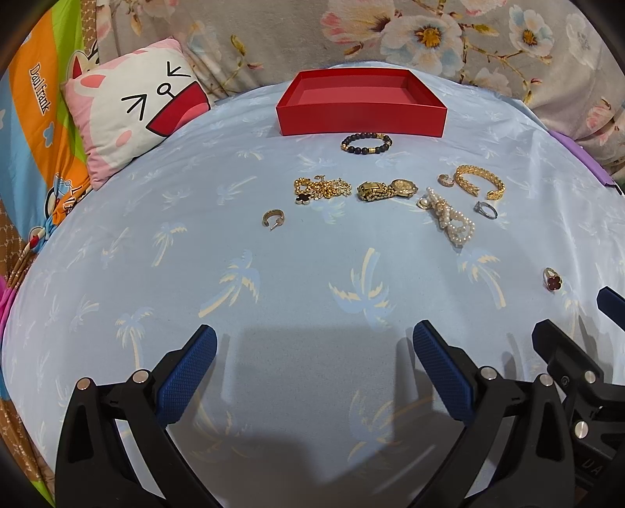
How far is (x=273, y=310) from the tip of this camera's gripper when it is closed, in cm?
2.6

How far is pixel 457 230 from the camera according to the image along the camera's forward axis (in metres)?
0.155

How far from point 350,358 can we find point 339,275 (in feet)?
0.179

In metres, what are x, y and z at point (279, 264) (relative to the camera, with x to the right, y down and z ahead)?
(-0.023, 0.007, 0.165)

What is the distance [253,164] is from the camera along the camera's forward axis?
0.271m

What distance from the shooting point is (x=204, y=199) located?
0.234 meters

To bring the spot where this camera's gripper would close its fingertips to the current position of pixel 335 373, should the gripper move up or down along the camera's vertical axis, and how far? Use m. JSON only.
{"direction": "down", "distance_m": 0.027}

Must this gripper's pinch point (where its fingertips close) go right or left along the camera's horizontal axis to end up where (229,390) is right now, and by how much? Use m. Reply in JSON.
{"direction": "left", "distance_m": 0.045}

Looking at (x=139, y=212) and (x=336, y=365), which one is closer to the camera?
(x=336, y=365)

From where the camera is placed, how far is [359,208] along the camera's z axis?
0.195 metres

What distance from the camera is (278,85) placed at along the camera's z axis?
0.508m

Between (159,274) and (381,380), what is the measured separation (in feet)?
0.594

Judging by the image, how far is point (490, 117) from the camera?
1.138ft

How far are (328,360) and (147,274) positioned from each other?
164mm

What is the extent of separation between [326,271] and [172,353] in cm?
10.5

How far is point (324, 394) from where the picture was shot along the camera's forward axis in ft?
0.347

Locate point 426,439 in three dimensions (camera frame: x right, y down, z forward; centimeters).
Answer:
(5.6, 9.0, 8.1)

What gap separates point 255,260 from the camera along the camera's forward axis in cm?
16.9

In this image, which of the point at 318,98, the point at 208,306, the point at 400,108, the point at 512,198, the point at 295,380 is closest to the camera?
the point at 295,380

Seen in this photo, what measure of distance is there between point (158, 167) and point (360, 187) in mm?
342

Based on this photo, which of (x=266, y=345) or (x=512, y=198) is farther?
(x=512, y=198)

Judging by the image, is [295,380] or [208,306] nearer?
[295,380]

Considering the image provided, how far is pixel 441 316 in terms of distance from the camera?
0.124 metres

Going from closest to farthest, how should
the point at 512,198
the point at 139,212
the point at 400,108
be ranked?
the point at 512,198, the point at 139,212, the point at 400,108

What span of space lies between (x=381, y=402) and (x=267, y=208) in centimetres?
17.4

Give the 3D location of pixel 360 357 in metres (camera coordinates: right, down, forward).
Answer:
(0.025, 0.055, 0.117)

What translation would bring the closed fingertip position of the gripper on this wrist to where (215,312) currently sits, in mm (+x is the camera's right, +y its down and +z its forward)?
(-63, 3, 13)
